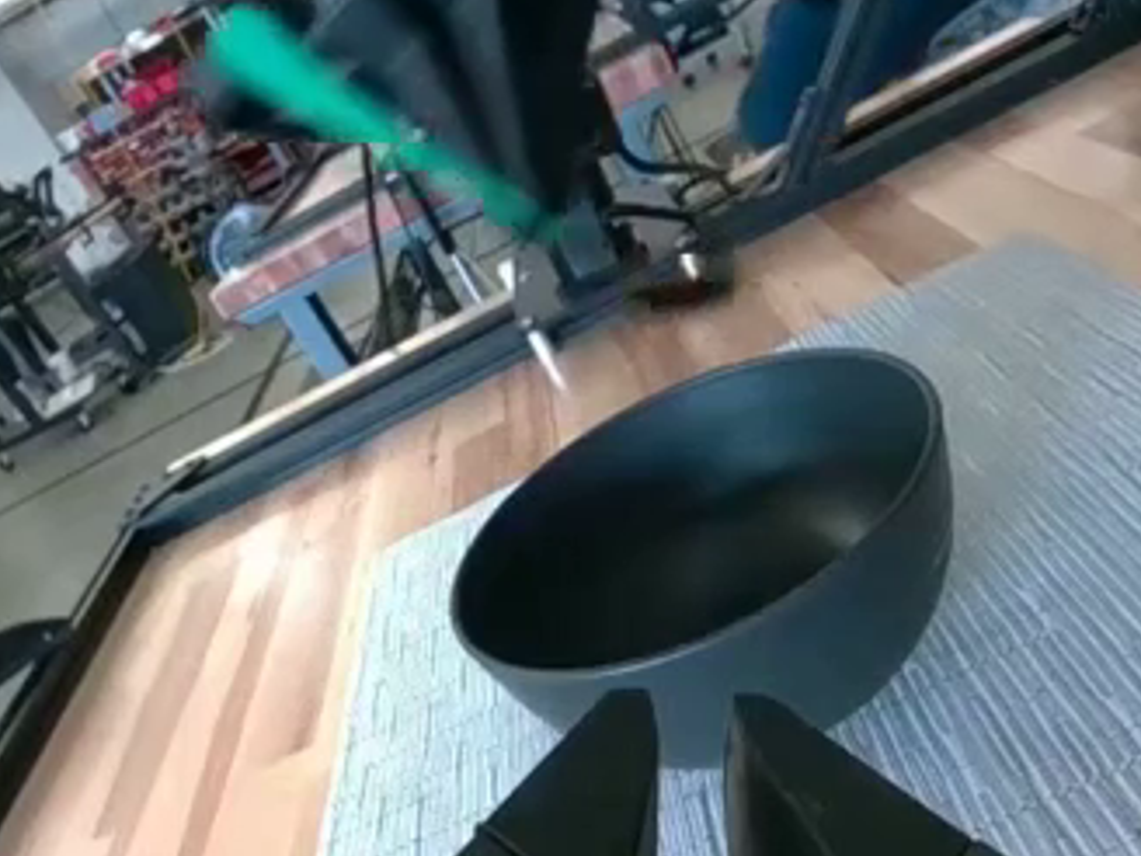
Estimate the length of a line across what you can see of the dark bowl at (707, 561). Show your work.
Real span: about 13.6 cm
Edge pixels: (470, 651), (947, 487)
Apparent span = sqrt((947 - 470)^2 + (651 - 487)^2) = 504 px
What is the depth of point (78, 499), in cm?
380.7
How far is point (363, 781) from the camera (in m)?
0.428
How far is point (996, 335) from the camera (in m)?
0.472
